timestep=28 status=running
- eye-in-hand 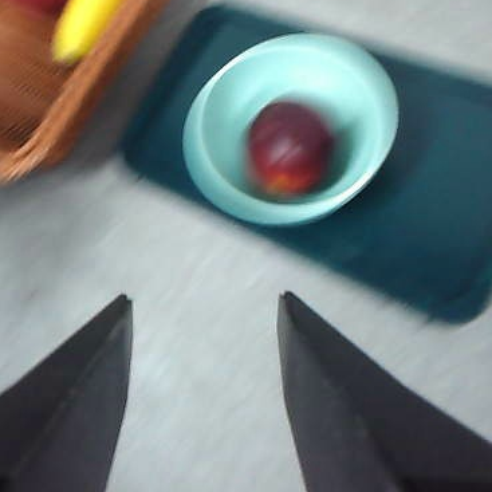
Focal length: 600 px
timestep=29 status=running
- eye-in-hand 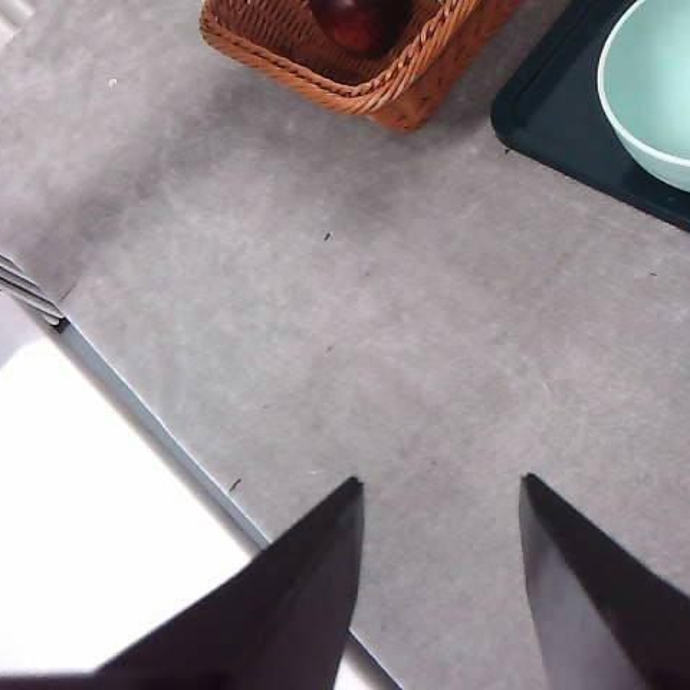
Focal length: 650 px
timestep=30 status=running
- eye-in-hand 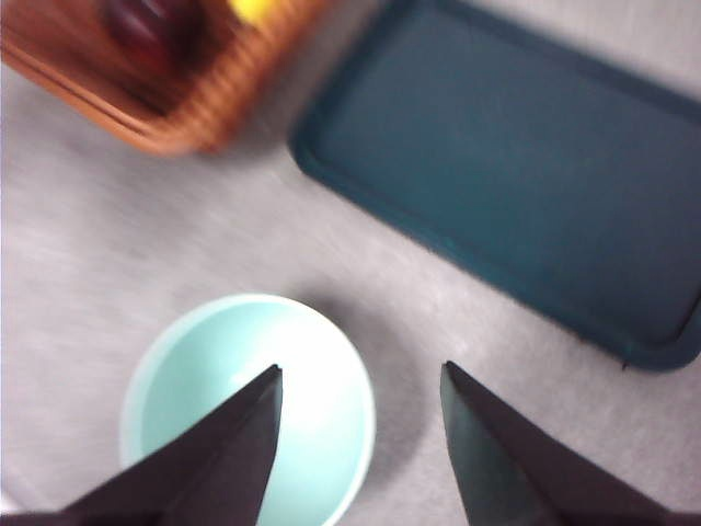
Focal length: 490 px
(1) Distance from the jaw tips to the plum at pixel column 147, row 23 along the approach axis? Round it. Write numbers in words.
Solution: twenty-four centimetres
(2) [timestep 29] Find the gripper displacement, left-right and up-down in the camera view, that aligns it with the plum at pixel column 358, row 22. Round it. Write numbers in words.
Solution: left five centimetres, then up eleven centimetres
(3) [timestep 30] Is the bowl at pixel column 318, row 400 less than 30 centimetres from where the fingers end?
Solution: yes
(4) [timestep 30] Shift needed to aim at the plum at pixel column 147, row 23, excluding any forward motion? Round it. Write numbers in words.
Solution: left fourteen centimetres, then up ten centimetres
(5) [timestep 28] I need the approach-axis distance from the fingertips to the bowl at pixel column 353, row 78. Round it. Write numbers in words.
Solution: twenty-seven centimetres
